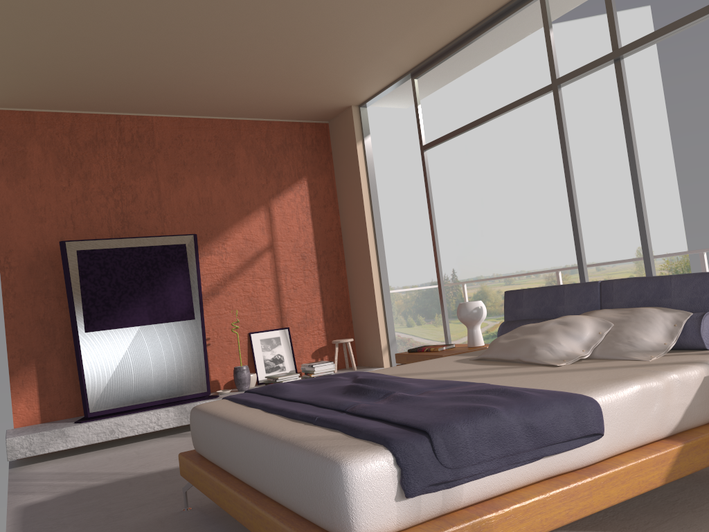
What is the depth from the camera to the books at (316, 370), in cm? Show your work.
Edge pixels: (303, 372), (334, 367)
Real size across the view ≈ 33.1 cm
Size in pixels = sqrt((334 - 303)^2 + (372 - 367)^2) = 31 px
Focal length ≈ 610 px
Depth = focal length * real size / size in pixels = 610 * 33.1 / 31 = 651.3 cm
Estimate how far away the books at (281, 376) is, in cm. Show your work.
Edge pixels: (266, 379), (300, 374)
Real size across the view ≈ 34.4 cm
Size in pixels = sqrt((300 - 266)^2 + (379 - 374)^2) = 34 px
Depth = focal length * real size / size in pixels = 610 * 34.4 / 34 = 617.2 cm
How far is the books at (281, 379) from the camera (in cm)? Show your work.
Edge pixels: (266, 381), (300, 376)
Real size across the view ≈ 34.8 cm
Size in pixels = sqrt((300 - 266)^2 + (381 - 376)^2) = 34 px
Depth = focal length * real size / size in pixels = 610 * 34.8 / 34 = 624.4 cm
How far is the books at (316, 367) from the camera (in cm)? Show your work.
Edge pixels: (301, 368), (334, 367)
Real size across the view ≈ 35.2 cm
Size in pixels = sqrt((334 - 301)^2 + (368 - 367)^2) = 33 px
Depth = focal length * real size / size in pixels = 610 * 35.2 / 33 = 650.7 cm
